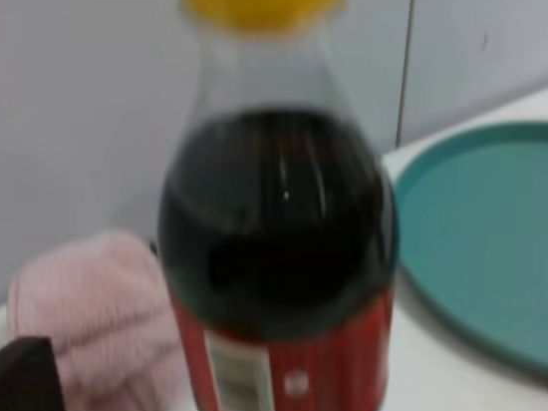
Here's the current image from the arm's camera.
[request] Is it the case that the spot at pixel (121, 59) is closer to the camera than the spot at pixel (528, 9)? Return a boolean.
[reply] True
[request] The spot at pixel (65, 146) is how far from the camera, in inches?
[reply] 13.4
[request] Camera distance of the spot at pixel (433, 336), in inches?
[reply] 13.1
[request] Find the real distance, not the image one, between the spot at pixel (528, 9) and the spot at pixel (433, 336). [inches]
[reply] 11.9
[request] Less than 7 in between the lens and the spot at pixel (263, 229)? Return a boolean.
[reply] True
